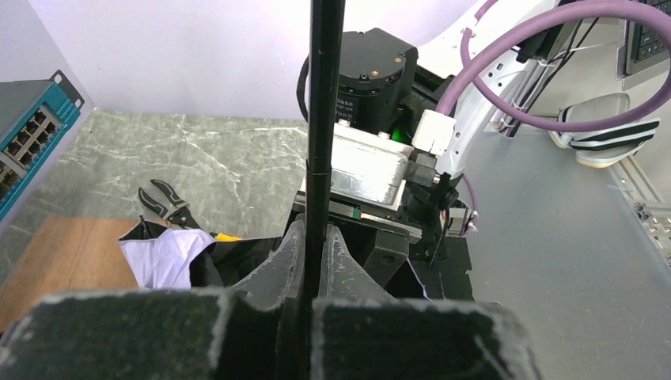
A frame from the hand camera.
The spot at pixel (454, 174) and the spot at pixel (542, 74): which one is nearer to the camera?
The spot at pixel (454, 174)

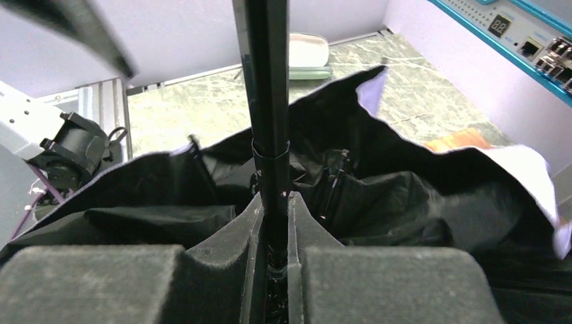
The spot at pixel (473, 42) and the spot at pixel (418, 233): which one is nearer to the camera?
The spot at pixel (418, 233)

